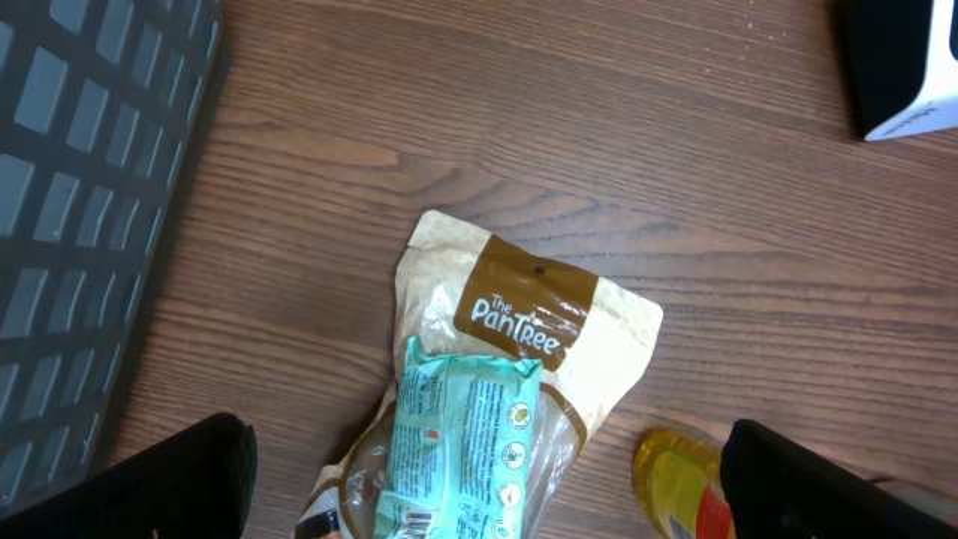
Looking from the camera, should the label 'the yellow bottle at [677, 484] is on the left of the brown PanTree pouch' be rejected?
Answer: yes
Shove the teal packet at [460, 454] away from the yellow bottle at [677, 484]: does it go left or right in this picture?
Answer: left
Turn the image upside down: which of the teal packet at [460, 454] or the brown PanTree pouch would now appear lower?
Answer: the brown PanTree pouch
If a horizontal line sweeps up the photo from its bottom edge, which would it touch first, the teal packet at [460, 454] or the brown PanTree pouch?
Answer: the teal packet
